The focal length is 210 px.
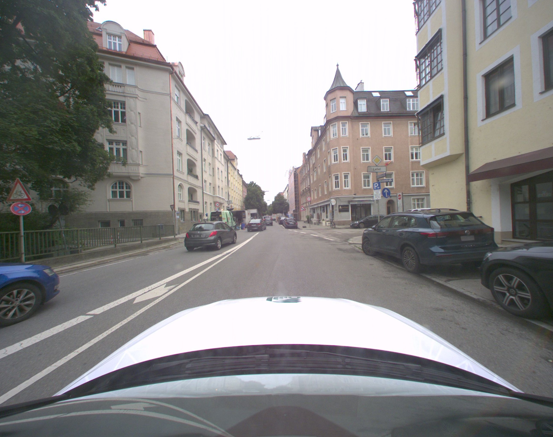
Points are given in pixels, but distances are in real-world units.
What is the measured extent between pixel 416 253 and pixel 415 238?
40 cm

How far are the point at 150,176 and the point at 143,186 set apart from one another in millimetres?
1297

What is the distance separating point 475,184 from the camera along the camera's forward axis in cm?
895

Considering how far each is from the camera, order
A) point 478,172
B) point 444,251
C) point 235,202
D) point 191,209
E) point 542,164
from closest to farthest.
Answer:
point 444,251, point 542,164, point 478,172, point 191,209, point 235,202

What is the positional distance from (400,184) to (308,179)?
2245 cm

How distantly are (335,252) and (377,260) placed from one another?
6.91 feet

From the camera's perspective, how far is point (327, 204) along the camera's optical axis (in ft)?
110

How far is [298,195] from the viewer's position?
64.1 m

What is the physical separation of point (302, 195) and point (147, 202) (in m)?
40.6

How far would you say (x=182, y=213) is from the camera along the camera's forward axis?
85.3 ft

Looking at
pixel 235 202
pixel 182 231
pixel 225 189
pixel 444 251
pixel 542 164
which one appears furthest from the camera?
pixel 235 202

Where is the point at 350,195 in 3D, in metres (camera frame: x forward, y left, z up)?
(26.65, -9.52, 2.89)

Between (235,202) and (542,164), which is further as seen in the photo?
(235,202)

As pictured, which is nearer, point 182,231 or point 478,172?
point 478,172

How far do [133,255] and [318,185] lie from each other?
32.1 m

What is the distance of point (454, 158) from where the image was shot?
9.84 m

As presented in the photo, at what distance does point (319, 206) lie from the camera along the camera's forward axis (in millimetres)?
37263

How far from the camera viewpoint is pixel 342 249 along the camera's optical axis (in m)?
10.1

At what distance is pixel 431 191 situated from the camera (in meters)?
11.6

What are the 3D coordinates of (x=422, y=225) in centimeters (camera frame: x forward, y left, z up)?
(532, -376, -19)

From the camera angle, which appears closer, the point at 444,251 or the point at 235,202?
the point at 444,251

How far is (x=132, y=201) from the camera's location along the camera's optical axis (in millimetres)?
21954

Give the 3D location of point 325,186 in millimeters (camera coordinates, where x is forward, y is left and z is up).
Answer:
(33019, -7814, 5016)
